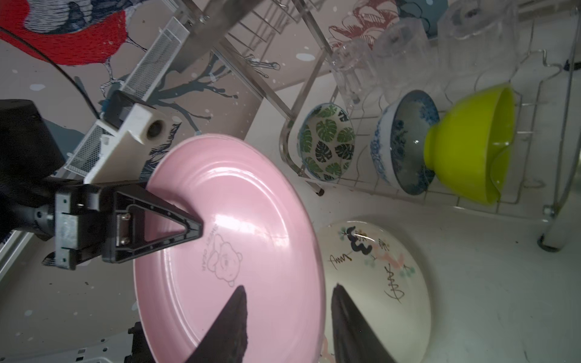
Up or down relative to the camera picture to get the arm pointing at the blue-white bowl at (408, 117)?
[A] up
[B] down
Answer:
[A] up
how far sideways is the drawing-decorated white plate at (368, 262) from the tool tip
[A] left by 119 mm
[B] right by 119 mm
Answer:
[B] right by 119 mm
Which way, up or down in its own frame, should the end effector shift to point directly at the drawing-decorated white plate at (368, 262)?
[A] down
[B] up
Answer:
[A] down
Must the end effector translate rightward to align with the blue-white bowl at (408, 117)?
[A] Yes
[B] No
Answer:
[A] Yes
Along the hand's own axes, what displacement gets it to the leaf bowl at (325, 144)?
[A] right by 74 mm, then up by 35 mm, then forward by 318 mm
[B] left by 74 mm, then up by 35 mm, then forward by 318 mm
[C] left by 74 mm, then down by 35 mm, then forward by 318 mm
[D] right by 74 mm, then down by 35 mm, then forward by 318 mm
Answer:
[D] right by 74 mm, then down by 35 mm, then forward by 318 mm
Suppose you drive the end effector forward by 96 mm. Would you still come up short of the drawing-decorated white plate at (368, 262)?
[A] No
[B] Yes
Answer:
[B] Yes
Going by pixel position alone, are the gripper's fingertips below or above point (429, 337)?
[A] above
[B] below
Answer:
[A] above
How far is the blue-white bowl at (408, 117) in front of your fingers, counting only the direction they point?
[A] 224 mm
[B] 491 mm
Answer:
[A] 224 mm
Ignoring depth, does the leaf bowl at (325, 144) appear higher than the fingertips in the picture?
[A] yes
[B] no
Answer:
[A] yes
